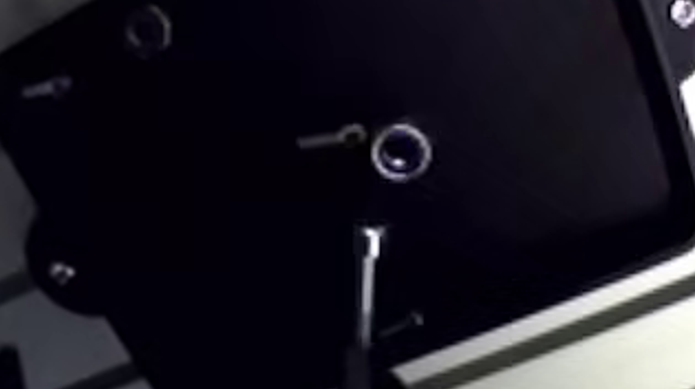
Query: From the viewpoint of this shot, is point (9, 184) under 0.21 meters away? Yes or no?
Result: No
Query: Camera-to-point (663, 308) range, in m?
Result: 0.295 meters
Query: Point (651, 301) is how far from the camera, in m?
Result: 0.294 meters
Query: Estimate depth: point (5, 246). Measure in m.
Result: 0.288 meters
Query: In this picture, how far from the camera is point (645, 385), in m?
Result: 0.306 meters
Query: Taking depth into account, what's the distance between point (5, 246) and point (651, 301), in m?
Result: 0.236 meters
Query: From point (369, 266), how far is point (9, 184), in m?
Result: 0.128 meters
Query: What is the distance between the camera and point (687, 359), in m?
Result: 0.301 meters
